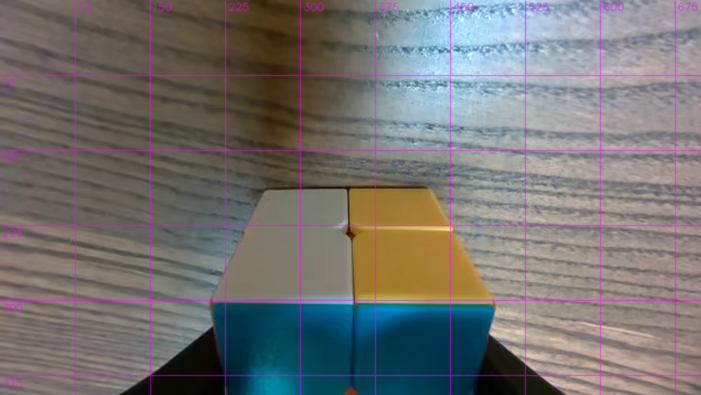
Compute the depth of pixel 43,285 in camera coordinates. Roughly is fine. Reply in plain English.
From where the picture was taken, pixel 43,285 is about 0.12m away.
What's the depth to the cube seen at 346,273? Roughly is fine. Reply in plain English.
The estimated depth of the cube seen at 346,273 from the camera is 0.07m.
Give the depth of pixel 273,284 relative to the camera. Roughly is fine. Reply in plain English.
The distance between the lens and pixel 273,284 is 0.06m.
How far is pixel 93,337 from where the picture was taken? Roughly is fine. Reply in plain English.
From the viewpoint of this photo, pixel 93,337 is 0.13m away.
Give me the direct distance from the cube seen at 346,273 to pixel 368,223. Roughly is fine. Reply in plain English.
A string stretched from the cube seen at 346,273 to pixel 368,223 would measure 0.02m.
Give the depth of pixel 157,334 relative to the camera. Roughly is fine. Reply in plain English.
Looking through the camera, pixel 157,334 is about 0.13m away.
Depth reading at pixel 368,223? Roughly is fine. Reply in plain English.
Looking through the camera, pixel 368,223 is about 0.08m away.
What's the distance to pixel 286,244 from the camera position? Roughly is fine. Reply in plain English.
Pixel 286,244 appears at a camera distance of 0.08m.
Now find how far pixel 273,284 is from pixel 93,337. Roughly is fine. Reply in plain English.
The segment joining pixel 93,337 and pixel 273,284 has a length of 0.11m.
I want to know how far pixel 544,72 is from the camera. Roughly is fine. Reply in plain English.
The distance between the lens and pixel 544,72 is 0.09m.
